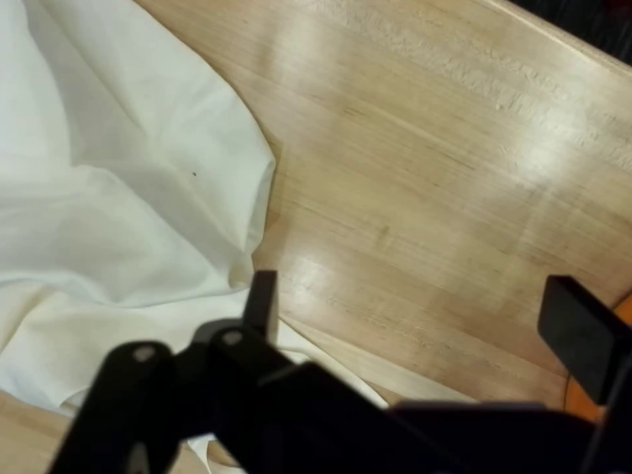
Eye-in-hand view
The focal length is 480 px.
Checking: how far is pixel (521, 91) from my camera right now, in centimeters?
29.2 cm
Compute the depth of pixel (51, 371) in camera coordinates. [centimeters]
27.3 cm
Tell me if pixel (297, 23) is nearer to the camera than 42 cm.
Yep
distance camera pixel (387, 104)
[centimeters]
30.3 cm
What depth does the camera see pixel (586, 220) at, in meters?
0.321 m
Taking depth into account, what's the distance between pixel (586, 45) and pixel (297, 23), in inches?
6.8 in
